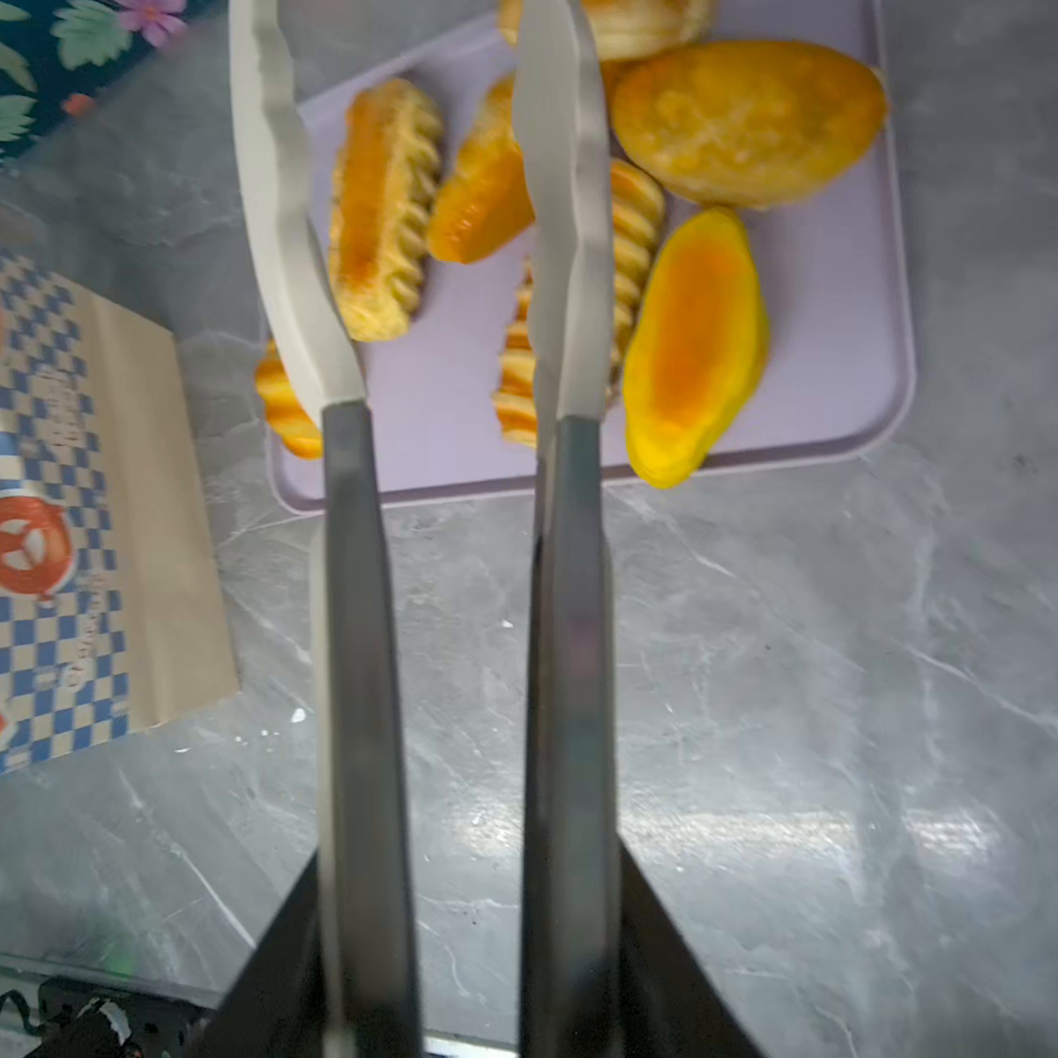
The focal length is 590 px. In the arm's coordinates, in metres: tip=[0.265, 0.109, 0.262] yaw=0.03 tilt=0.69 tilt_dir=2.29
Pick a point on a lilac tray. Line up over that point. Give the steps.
Lilac tray: pixel (830, 402)
Spot straight below the gripper: (682, 632)
Gap right in the image ≈ 0.070 m
Gap up in the image ≈ 0.108 m
Image right, in the arm's axes = (cos(yaw), sin(yaw)) = (cos(0.03), sin(0.03)) = (1.000, 0.030)
Image up, in the arm's axes = (-sin(yaw), cos(yaw)) = (-0.030, 1.000)
Move = gap right · image right + gap up · image up = 0.070 · (1.000, 0.030) + 0.108 · (-0.030, 1.000) = (0.067, 0.110) m
New position = tip + move = (0.265, 0.109) + (0.067, 0.110) = (0.332, 0.219) m
Distance to move = √(0.067² + 0.110²) = 0.129 m
Lined up before the move (within 0.02 m)? 0.129 ≥ 0.02, so no
